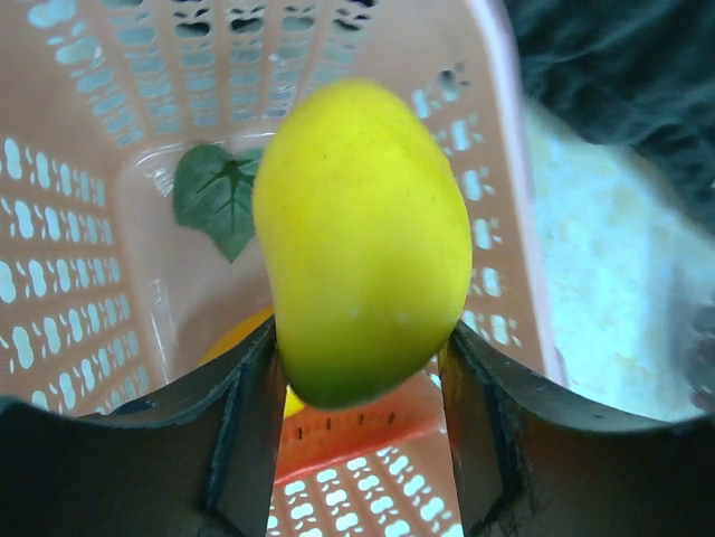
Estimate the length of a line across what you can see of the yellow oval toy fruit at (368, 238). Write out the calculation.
Physical size ≈ 6.0 cm
Edge pixels: (264, 259), (468, 219)
Size in pixels = √((468 - 264)² + (259 - 219)²) = 208 px
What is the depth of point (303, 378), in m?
0.121
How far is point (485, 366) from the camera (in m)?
0.097
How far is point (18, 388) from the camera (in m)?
0.146
